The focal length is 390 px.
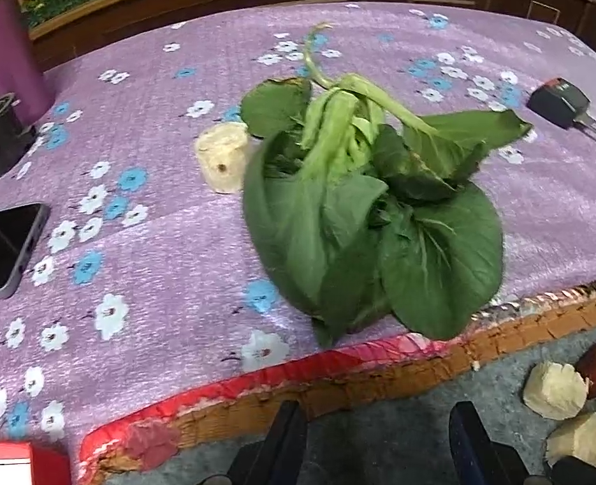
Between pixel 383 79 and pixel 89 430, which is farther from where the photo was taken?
pixel 383 79

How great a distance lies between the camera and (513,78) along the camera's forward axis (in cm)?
32.1

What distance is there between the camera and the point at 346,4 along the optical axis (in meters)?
0.431

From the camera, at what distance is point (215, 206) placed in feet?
0.755

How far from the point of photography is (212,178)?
0.233 metres

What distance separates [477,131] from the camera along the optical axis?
15.9cm

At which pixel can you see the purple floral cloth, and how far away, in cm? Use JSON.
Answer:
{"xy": [574, 210], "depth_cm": 21.0}

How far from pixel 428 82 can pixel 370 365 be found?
266 millimetres

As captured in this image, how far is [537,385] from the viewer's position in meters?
0.127

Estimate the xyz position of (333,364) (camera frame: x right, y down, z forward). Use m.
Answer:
(0.013, 0.049, 0.153)

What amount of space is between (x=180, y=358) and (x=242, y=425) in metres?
0.050

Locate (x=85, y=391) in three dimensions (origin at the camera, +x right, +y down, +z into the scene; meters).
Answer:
(-0.110, 0.067, 0.166)

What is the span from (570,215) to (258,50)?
329 mm

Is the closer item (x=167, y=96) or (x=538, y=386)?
(x=538, y=386)

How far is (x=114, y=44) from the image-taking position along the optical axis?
1.466 ft

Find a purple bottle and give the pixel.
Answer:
[0, 34]

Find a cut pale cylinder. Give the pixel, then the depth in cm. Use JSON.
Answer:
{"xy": [221, 159], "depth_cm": 22.5}

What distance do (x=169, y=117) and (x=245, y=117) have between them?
0.074 meters

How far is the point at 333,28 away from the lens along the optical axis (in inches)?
15.62

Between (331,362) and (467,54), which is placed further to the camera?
(467,54)
